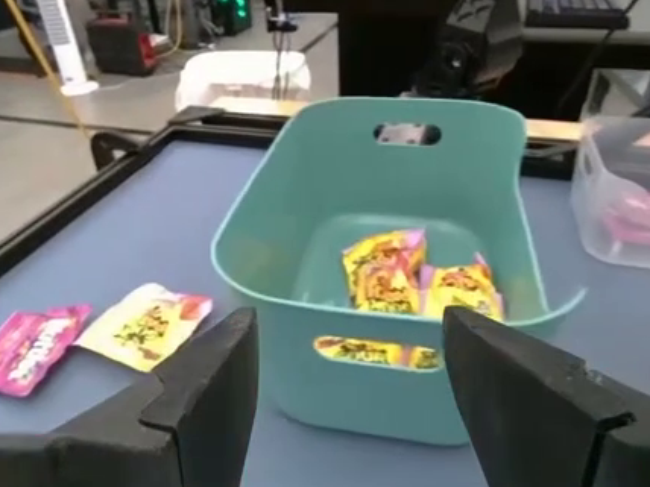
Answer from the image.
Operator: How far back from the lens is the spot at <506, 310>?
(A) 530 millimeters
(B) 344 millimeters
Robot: B
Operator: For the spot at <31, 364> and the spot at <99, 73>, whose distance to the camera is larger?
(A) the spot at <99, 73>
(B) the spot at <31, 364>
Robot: A
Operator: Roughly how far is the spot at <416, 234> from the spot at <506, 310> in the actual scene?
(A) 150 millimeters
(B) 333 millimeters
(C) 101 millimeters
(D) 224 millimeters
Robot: C
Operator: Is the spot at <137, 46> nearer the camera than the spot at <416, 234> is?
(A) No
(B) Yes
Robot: A
